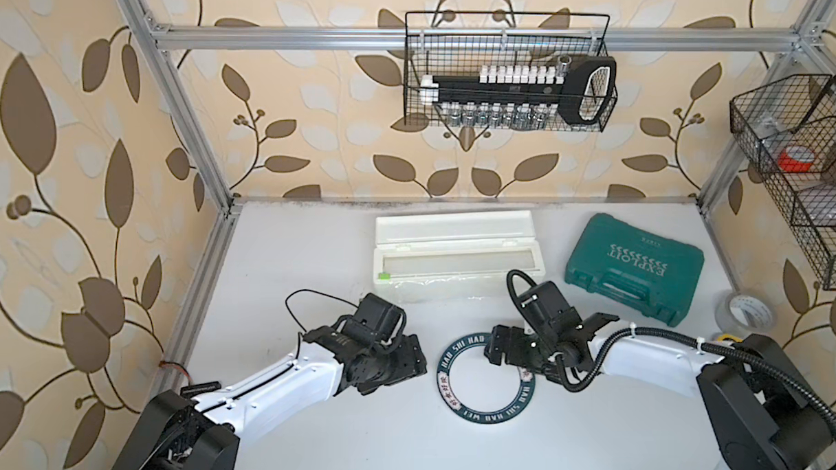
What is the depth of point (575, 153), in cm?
116.7
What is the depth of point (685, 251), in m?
1.076
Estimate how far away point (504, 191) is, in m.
1.254
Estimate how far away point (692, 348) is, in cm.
54.5
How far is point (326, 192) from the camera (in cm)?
125.2
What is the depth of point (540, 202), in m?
1.231
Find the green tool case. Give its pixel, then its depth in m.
(652, 274), 1.030 m
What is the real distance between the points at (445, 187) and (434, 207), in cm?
6.0
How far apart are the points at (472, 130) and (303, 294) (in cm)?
54.1
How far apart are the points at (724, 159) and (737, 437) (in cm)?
86.8
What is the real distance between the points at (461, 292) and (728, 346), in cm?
54.2
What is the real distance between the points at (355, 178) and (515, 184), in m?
0.388
